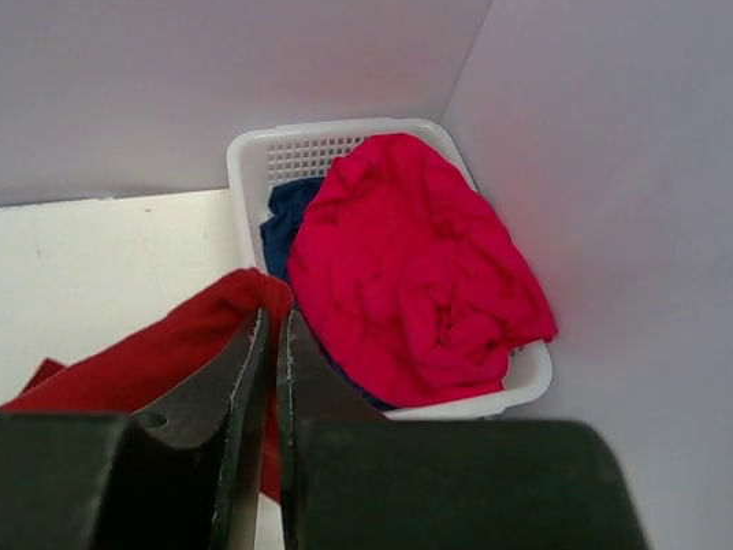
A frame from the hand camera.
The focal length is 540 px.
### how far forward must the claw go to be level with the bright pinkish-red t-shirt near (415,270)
25.9 centimetres.

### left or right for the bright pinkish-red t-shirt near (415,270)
Right.

